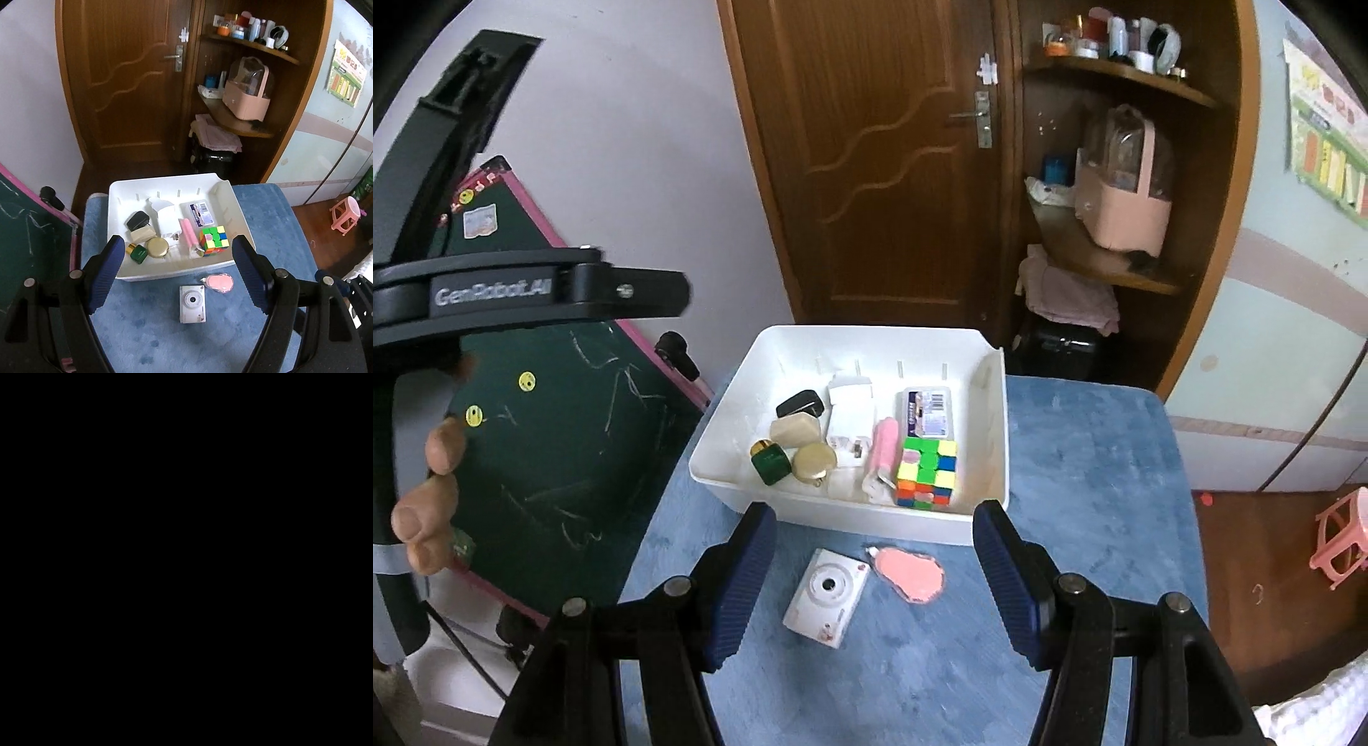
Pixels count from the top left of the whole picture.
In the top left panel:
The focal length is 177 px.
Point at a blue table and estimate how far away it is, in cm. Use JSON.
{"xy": [271, 230], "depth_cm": 46.6}
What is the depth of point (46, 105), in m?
0.70
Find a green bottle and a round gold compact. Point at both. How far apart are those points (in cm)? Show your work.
Green bottle: at (138, 253), depth: about 36.7 cm
Round gold compact: at (158, 247), depth: about 40.4 cm
Offset across the image: about 4.0 cm
Depth offset = 40.4 - 36.7 = 3.7 cm
Total distance = sqrt(offset across the image^2 + depth offset^2) = sqrt(4.0^2 + 3.7^2) = 5.4 cm
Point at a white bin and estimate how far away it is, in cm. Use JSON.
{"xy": [130, 187], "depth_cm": 44.7}
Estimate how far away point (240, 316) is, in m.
0.32
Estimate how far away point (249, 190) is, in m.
0.56
